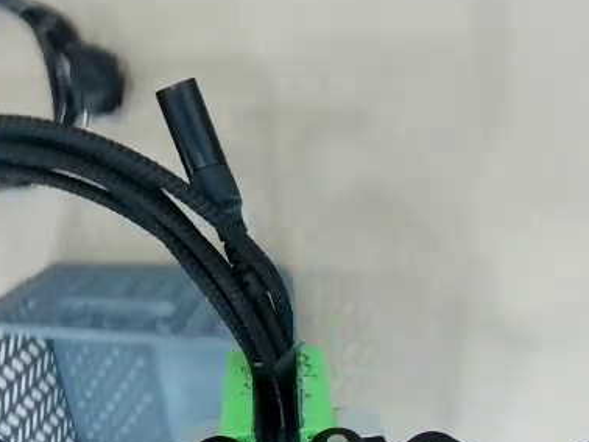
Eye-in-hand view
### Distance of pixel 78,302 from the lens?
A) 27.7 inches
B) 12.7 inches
B)

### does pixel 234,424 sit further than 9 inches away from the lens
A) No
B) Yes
A)

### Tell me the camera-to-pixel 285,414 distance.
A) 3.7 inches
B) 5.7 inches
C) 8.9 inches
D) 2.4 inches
B)

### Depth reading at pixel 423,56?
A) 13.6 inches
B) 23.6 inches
A)

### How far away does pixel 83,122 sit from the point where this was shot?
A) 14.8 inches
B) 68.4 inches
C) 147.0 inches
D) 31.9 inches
A)

